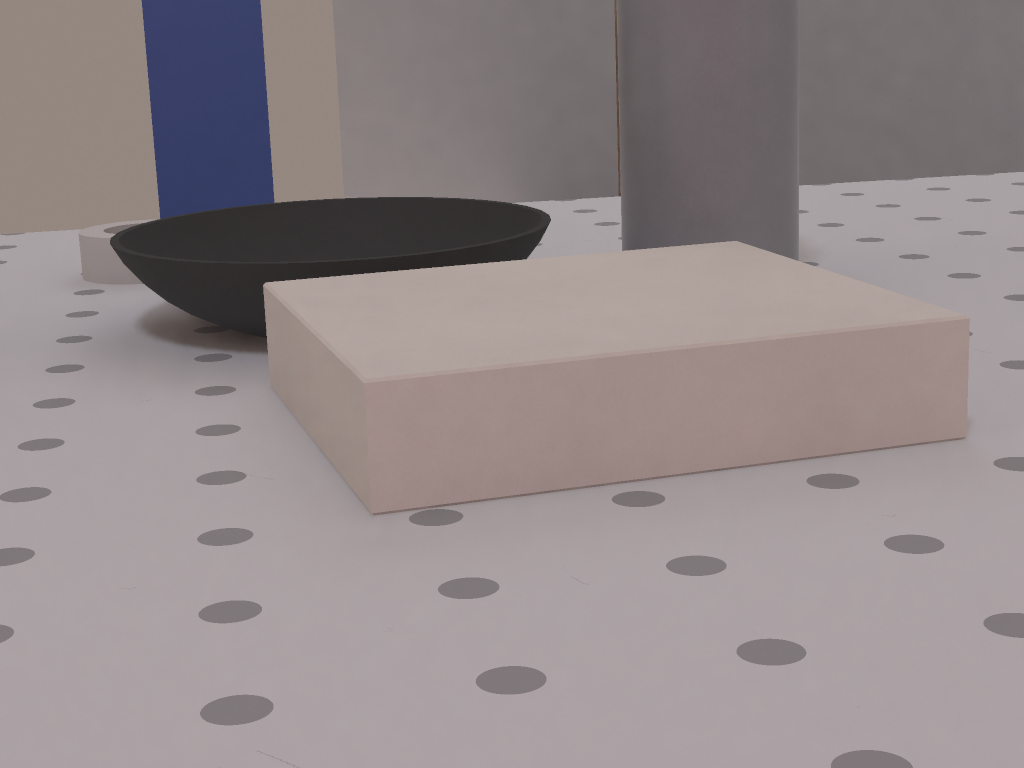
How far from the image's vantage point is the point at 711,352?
1.326ft

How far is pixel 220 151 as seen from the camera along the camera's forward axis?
3718 millimetres

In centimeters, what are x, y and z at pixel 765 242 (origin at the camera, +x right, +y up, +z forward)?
(9.0, 5.0, 60.9)

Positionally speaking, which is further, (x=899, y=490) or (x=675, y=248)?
(x=675, y=248)

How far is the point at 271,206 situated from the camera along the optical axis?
2.188 ft

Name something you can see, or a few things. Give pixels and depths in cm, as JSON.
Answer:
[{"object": "bowl", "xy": [314, 240], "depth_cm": 66.6}]

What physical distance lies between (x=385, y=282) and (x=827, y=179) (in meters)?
3.982

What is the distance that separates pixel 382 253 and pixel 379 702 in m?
0.388

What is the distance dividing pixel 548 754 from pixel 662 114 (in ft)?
1.209

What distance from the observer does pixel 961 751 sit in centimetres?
26.3

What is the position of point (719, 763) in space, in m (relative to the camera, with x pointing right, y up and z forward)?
(0.032, -0.058, 0.262)

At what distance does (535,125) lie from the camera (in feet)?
17.080

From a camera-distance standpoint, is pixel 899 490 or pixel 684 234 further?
pixel 684 234

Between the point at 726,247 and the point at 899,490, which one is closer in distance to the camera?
the point at 899,490

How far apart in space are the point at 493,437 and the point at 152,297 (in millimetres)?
309

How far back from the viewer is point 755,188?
60.3 cm

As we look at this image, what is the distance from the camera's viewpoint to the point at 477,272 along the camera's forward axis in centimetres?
50.9

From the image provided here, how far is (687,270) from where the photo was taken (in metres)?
0.499
